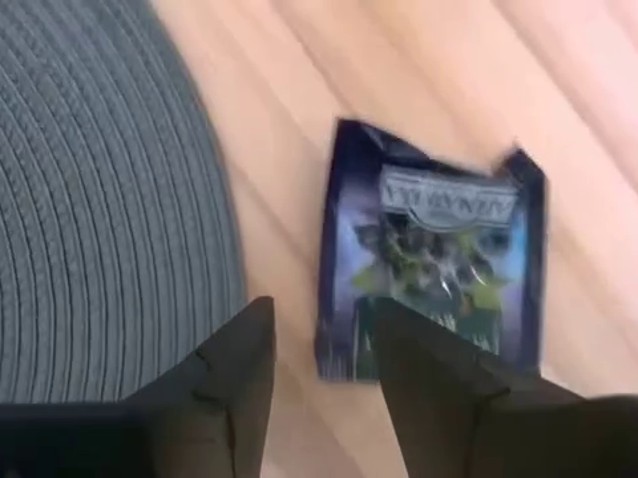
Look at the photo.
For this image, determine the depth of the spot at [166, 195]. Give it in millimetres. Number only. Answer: 126
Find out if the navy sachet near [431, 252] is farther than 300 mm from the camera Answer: No
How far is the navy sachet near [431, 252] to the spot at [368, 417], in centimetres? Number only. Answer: 5.2
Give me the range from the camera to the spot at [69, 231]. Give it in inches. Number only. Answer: 4.9
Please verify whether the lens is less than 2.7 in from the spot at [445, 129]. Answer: No
